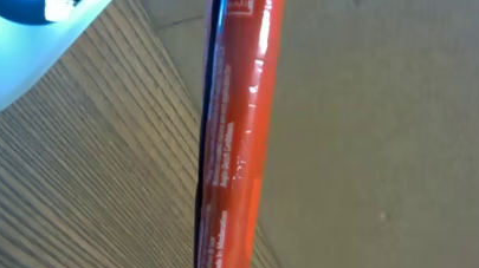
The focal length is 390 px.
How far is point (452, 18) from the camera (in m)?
0.182
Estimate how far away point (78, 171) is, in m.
0.177
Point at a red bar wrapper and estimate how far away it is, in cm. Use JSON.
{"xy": [247, 41], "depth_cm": 6.1}
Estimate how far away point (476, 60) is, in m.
0.192
